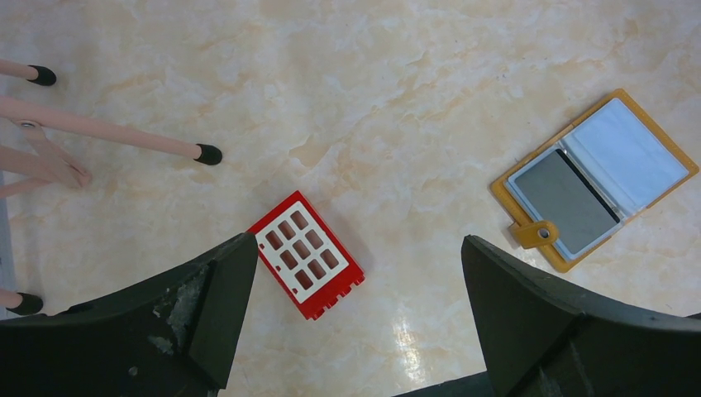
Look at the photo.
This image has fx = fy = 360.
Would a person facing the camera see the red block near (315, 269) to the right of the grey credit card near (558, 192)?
yes

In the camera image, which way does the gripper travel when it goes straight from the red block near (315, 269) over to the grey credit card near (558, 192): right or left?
right

